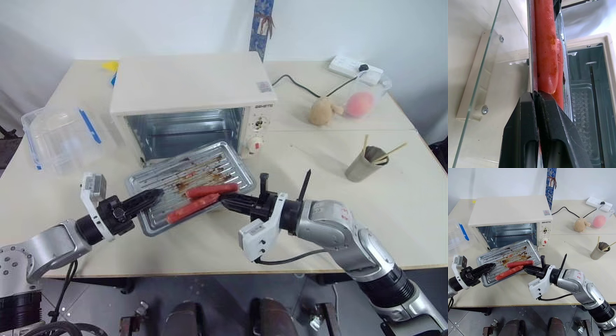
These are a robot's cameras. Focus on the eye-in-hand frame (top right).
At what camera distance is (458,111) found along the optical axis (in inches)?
6.87

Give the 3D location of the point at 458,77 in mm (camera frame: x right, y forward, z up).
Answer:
(-99, 181, 8)

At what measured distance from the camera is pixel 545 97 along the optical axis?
8.1 centimetres

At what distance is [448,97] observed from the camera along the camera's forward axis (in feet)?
0.53

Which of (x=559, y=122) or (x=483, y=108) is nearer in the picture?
(x=559, y=122)

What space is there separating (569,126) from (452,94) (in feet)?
0.52

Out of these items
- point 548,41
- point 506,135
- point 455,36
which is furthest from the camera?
point 455,36

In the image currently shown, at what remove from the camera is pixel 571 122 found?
0.07m

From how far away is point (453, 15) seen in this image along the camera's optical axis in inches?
7.35

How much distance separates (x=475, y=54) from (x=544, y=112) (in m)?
0.19

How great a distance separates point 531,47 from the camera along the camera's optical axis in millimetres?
101

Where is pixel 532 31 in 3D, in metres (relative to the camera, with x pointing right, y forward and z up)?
(0.001, 0.104, 0.039)

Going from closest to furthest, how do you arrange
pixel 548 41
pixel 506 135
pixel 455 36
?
pixel 506 135 < pixel 548 41 < pixel 455 36

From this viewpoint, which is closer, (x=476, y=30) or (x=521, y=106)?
(x=521, y=106)

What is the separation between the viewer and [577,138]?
62mm

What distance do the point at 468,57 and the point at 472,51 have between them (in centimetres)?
1.5

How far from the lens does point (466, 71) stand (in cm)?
19.4

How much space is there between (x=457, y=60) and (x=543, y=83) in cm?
14.3

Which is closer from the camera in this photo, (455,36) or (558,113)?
(558,113)

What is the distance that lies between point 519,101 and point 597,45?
25.1cm

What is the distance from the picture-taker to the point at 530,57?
9.9 cm

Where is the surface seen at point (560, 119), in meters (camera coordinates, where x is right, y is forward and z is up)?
(0.013, 0.065, -0.017)
